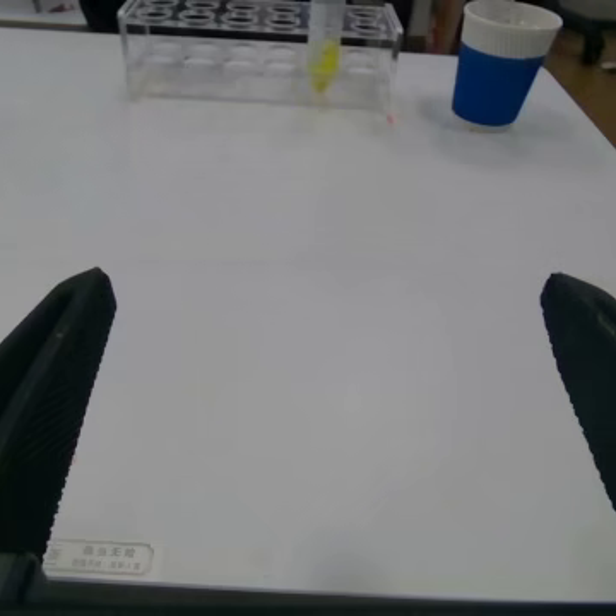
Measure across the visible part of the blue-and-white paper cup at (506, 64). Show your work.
True size ≈ 6.3 cm
Edges: (460, 59), (538, 69)
Size in the image = sqrt((538 - 460)^2 + (69 - 59)^2) = 79 px
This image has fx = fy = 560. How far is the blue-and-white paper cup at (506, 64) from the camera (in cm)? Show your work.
Depth = focal length * true size / size in the image = 560 * 6.3 / 79 = 44.7 cm
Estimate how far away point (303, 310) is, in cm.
31.3
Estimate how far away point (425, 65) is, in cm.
60.6
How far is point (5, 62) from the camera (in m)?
0.55
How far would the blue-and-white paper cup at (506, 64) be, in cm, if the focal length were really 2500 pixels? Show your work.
Depth = focal length * true size / size in the image = 2500 * 6.3 / 79 = 199.4 cm
